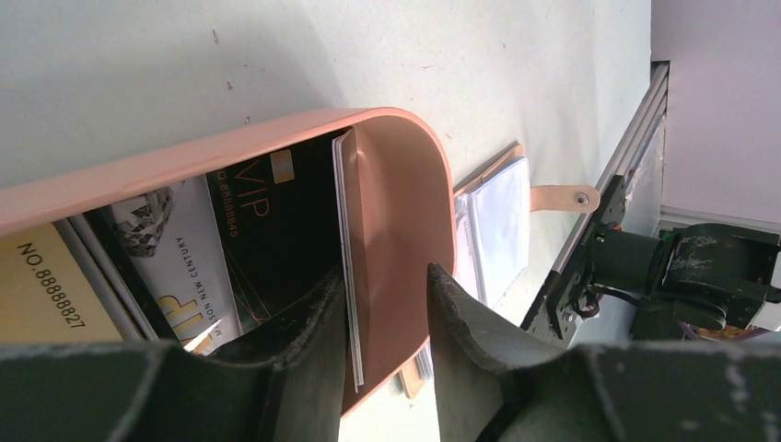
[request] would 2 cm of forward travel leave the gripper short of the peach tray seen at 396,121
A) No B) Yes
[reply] B
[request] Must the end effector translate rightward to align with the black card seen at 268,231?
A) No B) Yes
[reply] A
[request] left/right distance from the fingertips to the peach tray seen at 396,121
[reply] Right 0.3 cm.
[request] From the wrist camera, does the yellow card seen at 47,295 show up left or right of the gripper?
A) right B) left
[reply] B
